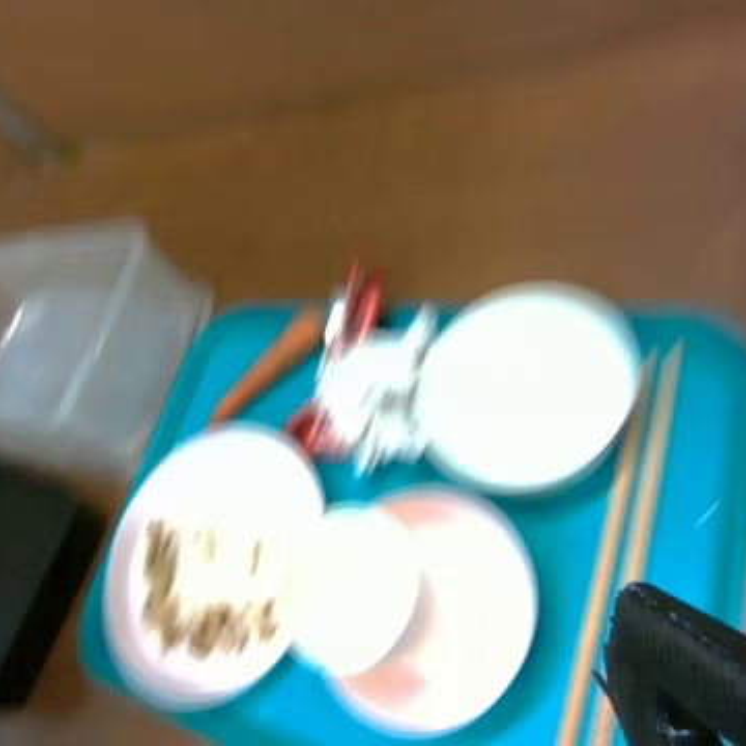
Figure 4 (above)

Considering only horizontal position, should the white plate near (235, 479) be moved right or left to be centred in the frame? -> right
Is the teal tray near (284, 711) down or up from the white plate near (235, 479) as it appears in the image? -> down
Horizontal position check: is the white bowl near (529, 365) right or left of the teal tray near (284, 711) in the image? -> right
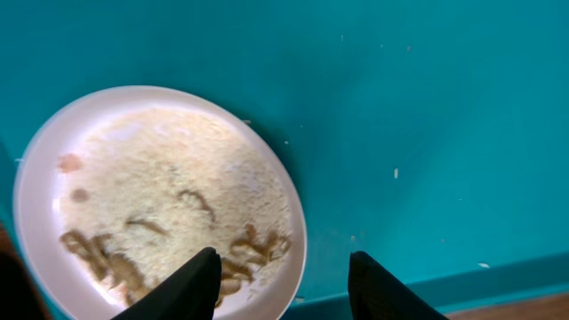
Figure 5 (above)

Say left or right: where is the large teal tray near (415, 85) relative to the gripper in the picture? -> right
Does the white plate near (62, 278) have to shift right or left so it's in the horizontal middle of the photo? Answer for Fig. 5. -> right
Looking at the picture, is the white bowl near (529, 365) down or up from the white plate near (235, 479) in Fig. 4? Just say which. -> up
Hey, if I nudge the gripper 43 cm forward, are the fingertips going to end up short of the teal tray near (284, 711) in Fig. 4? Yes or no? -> no
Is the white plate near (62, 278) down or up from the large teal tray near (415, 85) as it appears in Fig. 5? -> down
